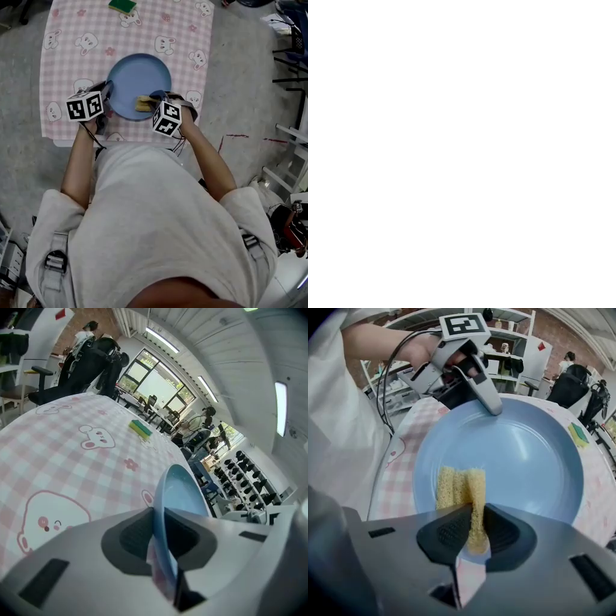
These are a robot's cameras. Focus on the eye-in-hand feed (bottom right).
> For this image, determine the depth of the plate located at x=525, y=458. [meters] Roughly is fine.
0.13 m
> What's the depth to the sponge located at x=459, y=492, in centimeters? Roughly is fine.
12 cm
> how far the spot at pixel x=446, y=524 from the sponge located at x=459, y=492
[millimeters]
56 mm
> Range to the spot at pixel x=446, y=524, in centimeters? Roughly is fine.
7 cm
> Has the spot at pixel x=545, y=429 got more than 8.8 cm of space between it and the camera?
yep
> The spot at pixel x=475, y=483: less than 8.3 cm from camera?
nope
